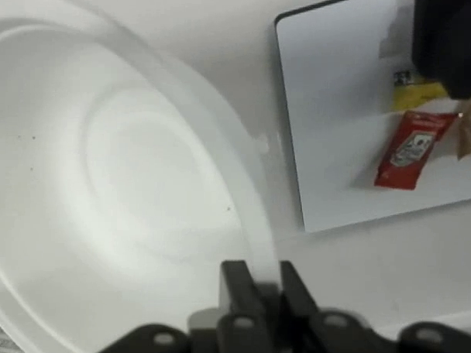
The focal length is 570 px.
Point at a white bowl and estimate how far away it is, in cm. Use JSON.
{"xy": [90, 162], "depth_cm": 22.5}
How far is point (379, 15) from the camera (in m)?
0.332
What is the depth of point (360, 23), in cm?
33.6
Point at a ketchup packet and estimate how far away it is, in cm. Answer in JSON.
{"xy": [424, 126], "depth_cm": 39.2}
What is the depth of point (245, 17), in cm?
33.4
